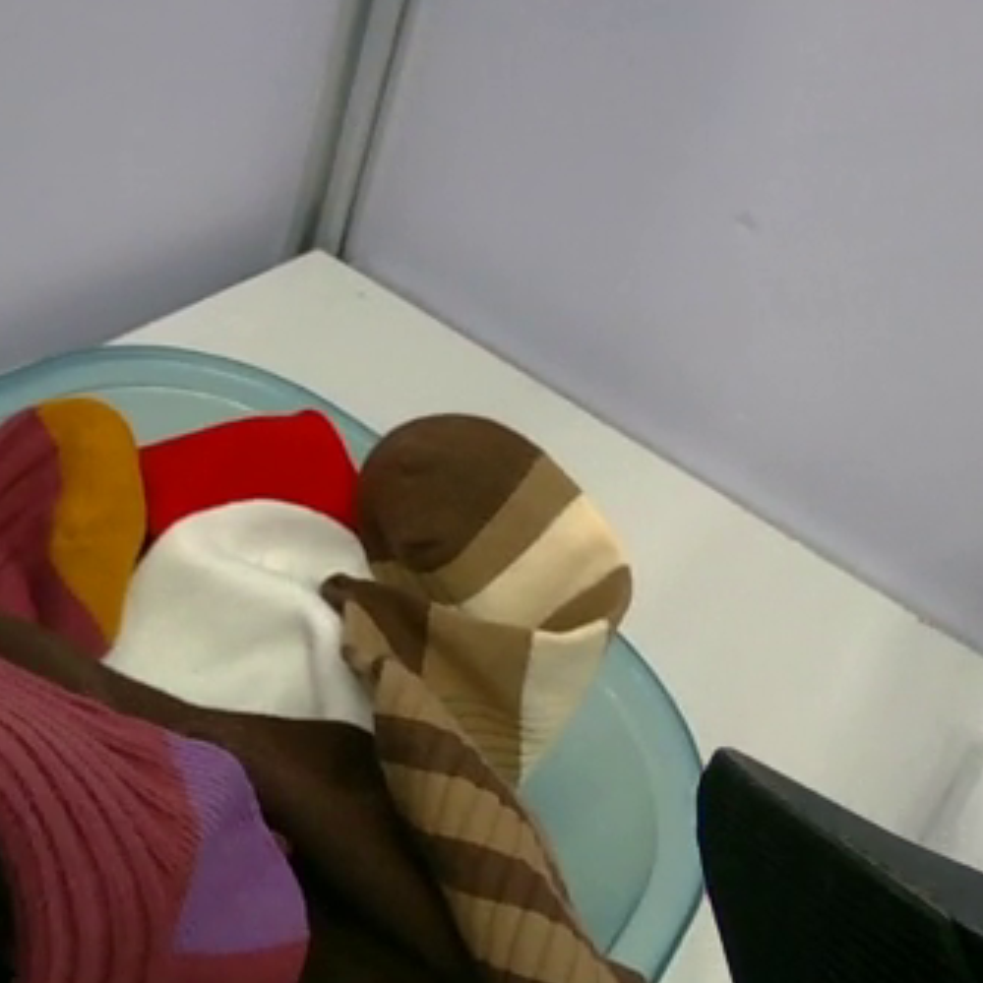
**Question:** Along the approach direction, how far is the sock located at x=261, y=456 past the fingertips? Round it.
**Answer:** 18 centimetres

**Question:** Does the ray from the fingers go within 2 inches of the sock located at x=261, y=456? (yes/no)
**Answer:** no

